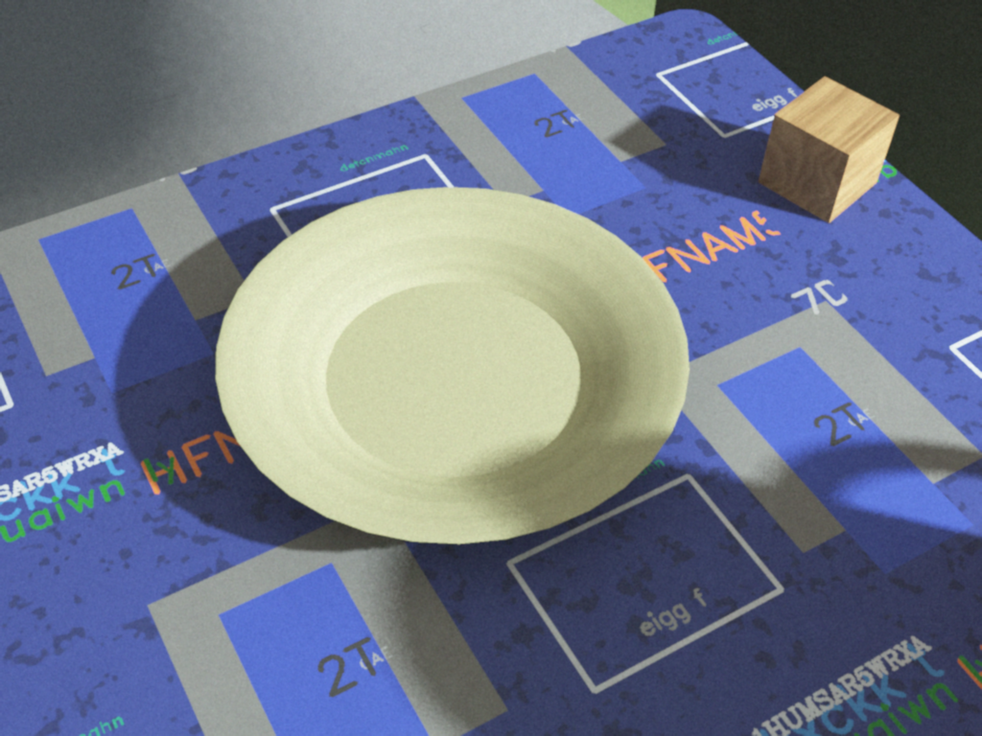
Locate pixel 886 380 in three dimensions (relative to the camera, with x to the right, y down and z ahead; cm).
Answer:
(12.5, 0.4, 38.7)

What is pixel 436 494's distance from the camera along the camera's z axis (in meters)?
0.34

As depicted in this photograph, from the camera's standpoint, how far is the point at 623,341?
38.1 centimetres

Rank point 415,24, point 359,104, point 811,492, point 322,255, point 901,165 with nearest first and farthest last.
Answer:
point 811,492, point 322,255, point 359,104, point 415,24, point 901,165

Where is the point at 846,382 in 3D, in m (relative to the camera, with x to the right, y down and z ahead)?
(0.112, 0.005, 0.387)

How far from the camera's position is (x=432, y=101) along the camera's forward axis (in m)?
0.48

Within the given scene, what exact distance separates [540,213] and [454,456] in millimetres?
96

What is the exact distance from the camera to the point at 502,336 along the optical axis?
0.39 meters

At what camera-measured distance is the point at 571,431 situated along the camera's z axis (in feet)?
1.20

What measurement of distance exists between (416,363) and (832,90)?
0.18 m

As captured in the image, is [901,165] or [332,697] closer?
[332,697]

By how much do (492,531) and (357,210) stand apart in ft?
0.44

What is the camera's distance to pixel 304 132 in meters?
0.46

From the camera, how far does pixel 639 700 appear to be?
31.6cm

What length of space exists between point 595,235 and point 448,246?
0.05 metres

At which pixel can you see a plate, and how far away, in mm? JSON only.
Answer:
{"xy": [452, 365], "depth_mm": 383}

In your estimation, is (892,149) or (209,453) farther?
(892,149)

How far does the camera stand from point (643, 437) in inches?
13.78
